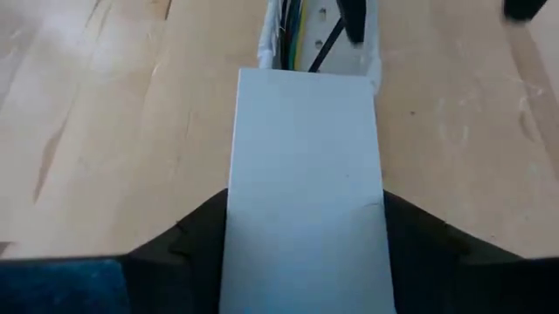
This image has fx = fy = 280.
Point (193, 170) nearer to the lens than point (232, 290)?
nope
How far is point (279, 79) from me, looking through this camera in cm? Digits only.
9.7
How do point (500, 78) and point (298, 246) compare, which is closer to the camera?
point (298, 246)
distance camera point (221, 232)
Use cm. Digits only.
8.5
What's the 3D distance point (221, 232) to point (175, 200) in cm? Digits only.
7.1
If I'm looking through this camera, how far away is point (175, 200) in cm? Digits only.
14.6
